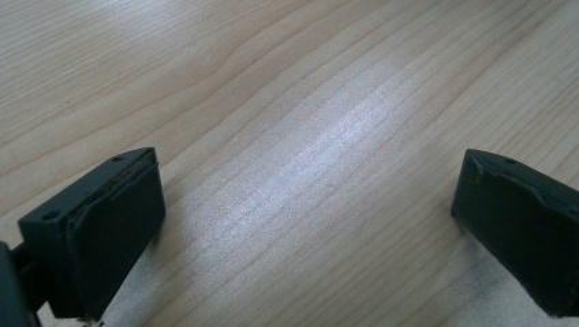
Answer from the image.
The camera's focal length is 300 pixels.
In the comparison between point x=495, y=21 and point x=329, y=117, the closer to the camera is point x=329, y=117.
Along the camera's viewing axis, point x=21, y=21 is 12.6cm out.
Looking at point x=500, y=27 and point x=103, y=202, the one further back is point x=500, y=27.
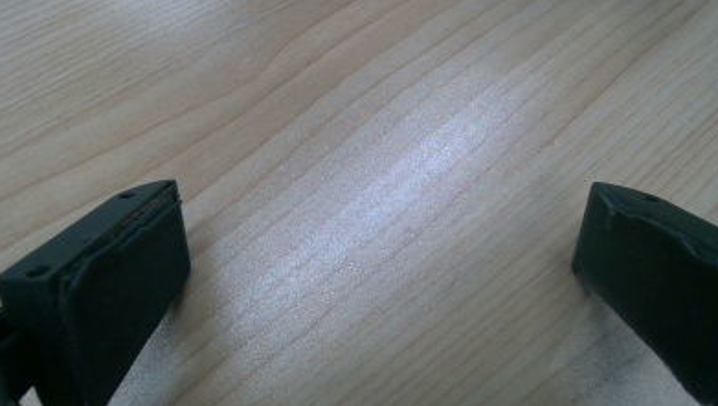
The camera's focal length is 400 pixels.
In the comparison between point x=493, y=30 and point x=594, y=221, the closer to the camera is point x=594, y=221.
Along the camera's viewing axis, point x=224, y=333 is 9.1cm out.
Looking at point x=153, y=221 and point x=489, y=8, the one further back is point x=489, y=8.
